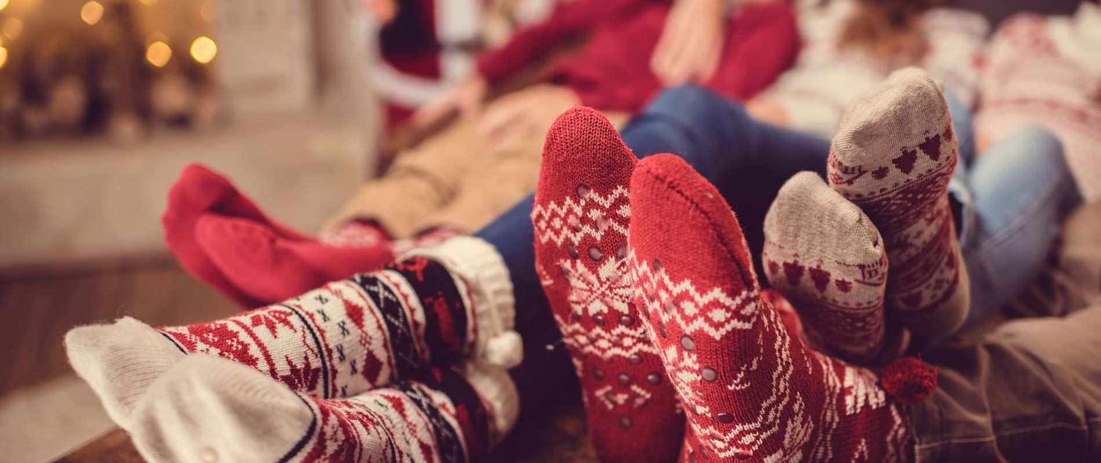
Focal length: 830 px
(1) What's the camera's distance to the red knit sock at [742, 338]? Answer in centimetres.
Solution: ~51.4 centimetres
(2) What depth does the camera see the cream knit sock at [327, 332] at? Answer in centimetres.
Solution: ~60.9 centimetres
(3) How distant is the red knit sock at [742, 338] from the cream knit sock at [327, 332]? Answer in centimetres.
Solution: ~29.6 centimetres
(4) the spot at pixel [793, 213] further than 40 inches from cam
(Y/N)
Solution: N
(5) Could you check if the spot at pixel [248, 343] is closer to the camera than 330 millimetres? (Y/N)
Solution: N
